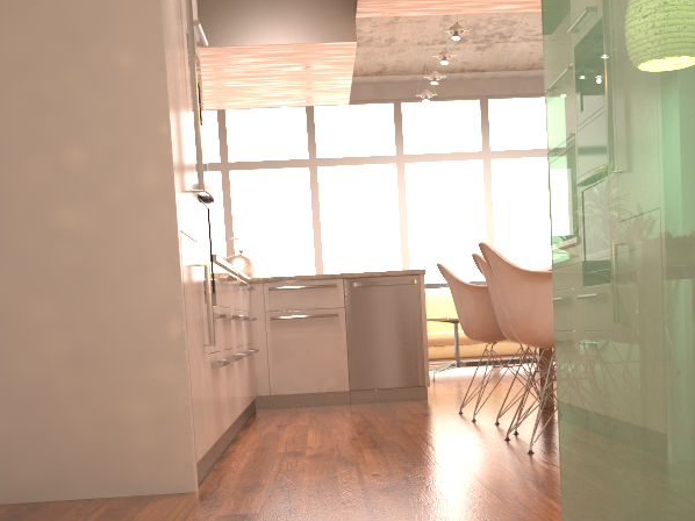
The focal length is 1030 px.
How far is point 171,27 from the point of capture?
381 centimetres

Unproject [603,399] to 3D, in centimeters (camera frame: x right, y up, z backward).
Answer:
(35, -19, -138)

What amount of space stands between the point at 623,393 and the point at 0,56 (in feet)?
9.37

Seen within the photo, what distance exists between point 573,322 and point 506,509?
1.44 metres

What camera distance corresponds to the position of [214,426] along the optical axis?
4.21 meters

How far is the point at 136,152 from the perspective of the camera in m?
3.57

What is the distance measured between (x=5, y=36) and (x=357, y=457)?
6.61 ft

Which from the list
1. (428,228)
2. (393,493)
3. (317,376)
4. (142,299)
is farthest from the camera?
(428,228)

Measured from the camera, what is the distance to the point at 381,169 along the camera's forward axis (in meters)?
12.3

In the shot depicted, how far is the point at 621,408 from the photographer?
130 cm

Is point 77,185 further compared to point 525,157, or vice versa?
point 525,157

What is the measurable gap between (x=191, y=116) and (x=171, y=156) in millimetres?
693

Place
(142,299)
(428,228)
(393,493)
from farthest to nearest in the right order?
(428,228) > (142,299) > (393,493)

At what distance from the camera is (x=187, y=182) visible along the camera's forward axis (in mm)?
3937

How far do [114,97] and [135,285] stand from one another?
2.06 feet

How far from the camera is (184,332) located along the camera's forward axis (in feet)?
11.6

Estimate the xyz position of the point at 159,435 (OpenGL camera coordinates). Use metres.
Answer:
(-0.65, -0.60, -3.51)

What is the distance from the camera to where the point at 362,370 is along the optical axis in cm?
702

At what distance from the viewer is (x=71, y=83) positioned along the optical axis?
3576mm

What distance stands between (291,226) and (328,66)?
3832 mm

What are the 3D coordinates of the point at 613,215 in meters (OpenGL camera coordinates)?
(0.34, 0.06, -1.32)

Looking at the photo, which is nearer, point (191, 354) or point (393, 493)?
point (393, 493)
